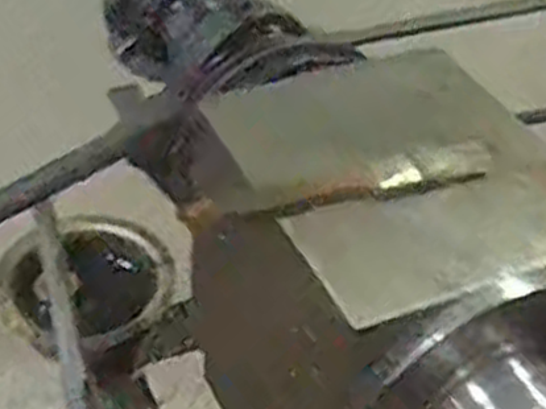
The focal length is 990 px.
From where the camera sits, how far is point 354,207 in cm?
47.8

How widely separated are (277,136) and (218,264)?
135 mm

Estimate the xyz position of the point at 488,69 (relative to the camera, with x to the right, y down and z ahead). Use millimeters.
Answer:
(174, -109, 804)

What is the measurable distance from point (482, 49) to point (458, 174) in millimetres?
328

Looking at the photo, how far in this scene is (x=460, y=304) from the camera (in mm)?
440

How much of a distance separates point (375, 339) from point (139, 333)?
35.3 centimetres

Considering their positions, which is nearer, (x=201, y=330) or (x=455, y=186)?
(x=455, y=186)

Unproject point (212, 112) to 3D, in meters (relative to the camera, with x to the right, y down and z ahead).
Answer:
(-0.032, -0.049, 0.532)

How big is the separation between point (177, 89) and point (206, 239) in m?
0.101

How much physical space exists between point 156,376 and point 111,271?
9.4 centimetres

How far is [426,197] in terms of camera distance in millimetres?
489

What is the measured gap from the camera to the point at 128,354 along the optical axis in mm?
761

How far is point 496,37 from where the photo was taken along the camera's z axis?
31.43 inches

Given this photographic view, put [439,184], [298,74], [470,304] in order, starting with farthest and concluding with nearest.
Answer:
[298,74]
[439,184]
[470,304]

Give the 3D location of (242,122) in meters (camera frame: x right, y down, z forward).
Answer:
(-0.016, -0.043, 0.520)

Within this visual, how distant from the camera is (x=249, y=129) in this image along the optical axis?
20.25 inches

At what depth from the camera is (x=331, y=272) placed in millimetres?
456

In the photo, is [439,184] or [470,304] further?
[439,184]

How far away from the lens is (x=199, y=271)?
0.638 meters

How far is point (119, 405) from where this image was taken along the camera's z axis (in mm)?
757

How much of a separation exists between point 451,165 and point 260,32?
0.195 meters

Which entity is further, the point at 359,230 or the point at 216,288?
the point at 216,288

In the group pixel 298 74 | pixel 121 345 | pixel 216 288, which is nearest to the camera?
pixel 298 74
